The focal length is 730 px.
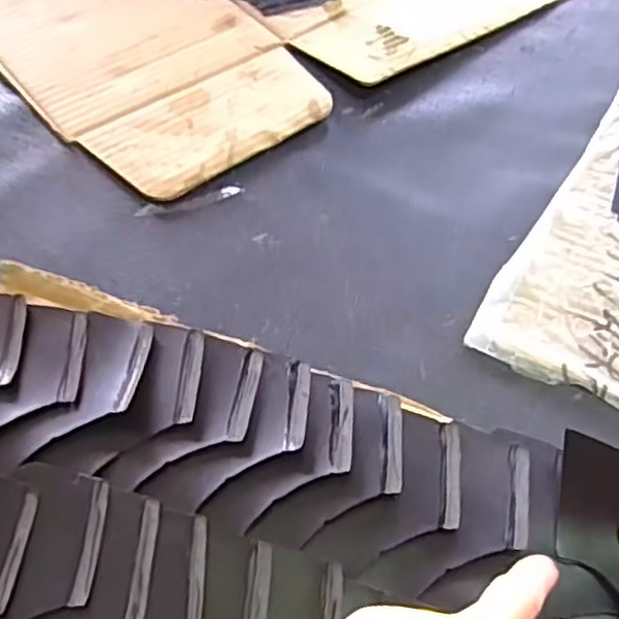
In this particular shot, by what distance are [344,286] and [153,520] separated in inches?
5.99

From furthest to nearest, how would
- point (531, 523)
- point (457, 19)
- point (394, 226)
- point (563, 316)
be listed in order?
point (457, 19)
point (394, 226)
point (563, 316)
point (531, 523)

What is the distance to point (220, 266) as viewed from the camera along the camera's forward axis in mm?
384

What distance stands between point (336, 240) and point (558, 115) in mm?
163

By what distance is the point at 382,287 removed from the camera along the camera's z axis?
0.374 m

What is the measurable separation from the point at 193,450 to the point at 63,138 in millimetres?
226

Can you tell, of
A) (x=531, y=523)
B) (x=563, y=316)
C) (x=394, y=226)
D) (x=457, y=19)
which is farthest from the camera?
(x=457, y=19)

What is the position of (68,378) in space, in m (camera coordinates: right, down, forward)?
(-0.103, 0.032, 0.327)

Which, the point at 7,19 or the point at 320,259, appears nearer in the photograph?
the point at 320,259

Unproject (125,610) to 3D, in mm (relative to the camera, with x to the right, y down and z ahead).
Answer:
(-66, 110, 262)

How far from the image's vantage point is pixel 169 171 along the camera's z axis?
421mm

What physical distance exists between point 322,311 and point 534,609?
0.604ft

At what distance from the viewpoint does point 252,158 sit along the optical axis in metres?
0.428

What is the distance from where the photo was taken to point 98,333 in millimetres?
344

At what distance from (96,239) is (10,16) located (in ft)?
0.666

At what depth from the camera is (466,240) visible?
1.272 feet

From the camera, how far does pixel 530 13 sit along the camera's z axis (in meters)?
0.501

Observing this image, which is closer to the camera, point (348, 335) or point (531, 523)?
point (531, 523)

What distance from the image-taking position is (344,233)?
0.396m

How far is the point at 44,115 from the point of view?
455 millimetres

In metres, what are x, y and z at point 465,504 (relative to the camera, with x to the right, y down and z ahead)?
(0.063, 0.078, 0.280)

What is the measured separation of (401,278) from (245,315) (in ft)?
0.267
